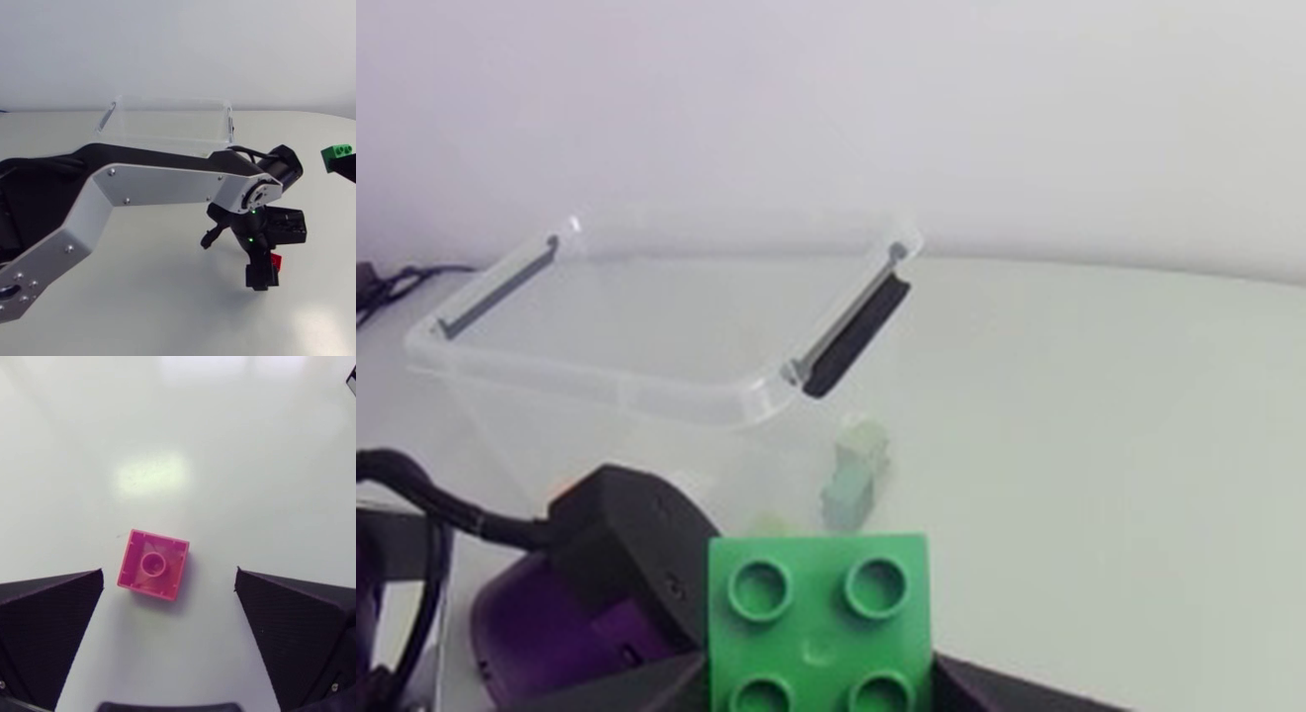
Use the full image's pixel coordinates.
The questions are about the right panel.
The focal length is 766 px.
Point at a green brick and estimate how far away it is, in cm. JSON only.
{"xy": [820, 632], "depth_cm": 10.9}
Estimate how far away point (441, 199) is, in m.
0.93
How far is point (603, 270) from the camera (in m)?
0.55
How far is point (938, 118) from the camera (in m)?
0.66
